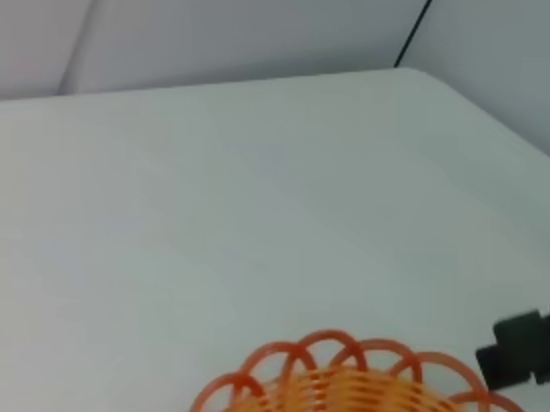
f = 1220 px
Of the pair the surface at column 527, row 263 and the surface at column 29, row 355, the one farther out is the surface at column 527, row 263.
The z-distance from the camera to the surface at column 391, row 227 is 26.6 in.
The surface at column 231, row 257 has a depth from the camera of 22.5 in.
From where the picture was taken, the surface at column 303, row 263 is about 23.4 in away.
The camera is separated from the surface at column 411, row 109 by 34.0 in.
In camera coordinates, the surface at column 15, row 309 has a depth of 18.4 in.
